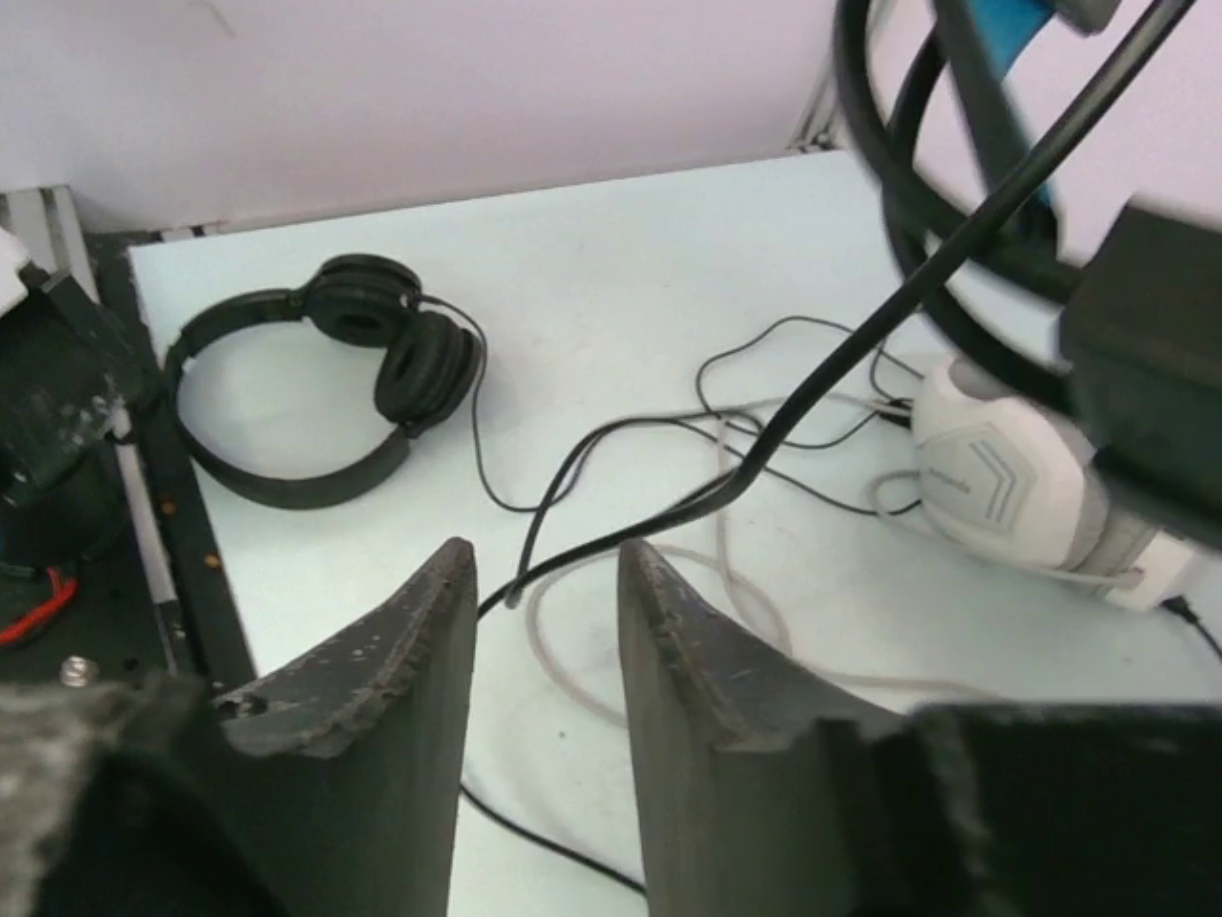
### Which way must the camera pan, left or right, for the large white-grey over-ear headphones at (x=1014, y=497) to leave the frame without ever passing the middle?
left

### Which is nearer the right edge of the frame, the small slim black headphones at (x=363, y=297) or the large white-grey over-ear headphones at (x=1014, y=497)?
the large white-grey over-ear headphones

